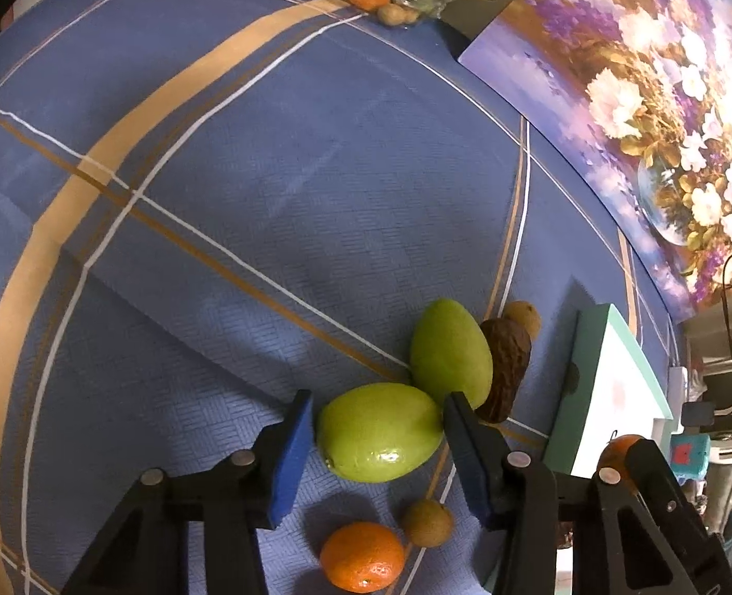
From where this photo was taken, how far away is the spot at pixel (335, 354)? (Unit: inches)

5.3 in

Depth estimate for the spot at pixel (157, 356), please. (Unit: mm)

104 mm

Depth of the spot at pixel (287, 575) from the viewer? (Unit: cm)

9.8 cm

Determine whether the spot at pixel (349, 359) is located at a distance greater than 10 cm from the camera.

yes

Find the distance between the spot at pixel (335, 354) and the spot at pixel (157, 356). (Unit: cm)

7.5 cm

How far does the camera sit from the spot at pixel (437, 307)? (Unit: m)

0.137 m

